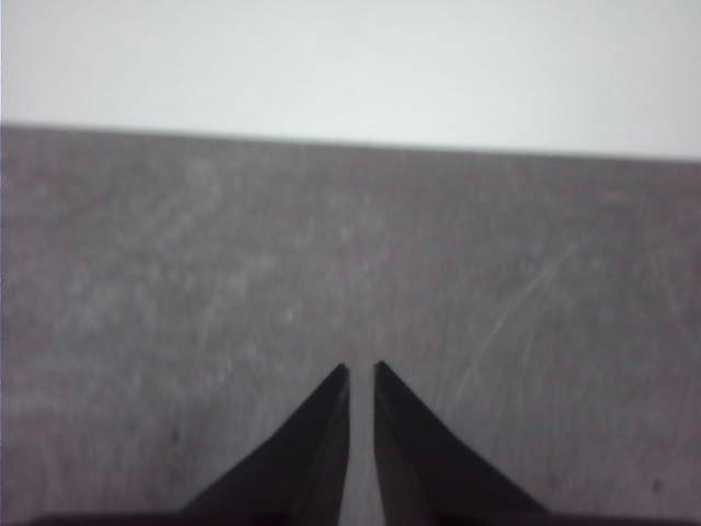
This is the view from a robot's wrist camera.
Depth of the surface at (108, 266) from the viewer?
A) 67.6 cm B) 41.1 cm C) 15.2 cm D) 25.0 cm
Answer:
B
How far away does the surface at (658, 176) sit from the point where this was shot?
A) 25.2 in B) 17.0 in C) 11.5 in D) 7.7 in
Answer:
A
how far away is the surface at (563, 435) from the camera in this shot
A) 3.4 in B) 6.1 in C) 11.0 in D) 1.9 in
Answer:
C
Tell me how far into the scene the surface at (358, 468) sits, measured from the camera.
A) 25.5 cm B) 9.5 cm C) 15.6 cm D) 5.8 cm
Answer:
A
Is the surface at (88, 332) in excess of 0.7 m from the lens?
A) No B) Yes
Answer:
A
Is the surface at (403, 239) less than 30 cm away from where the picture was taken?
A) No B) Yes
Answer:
A
